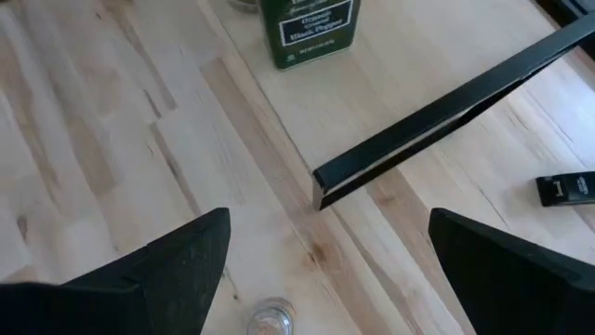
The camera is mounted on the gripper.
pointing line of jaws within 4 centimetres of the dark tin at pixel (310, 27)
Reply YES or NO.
NO.
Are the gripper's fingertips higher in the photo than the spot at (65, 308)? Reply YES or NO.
YES.
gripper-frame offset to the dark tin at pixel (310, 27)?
Shift 0.7 centimetres left, 7.2 centimetres up and 9.6 centimetres forward.
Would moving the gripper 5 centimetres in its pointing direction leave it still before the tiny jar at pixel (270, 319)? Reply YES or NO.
YES.
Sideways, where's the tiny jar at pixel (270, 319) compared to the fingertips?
About 3.9 centimetres left, I think.
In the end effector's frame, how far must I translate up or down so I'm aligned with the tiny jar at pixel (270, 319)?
For the arm to point straight at the tiny jar at pixel (270, 319), its up/down shift in the gripper frame is 15.8 centimetres down.
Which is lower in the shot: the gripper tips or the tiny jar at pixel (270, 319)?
In the shot, the tiny jar at pixel (270, 319) appears lower than the gripper tips.
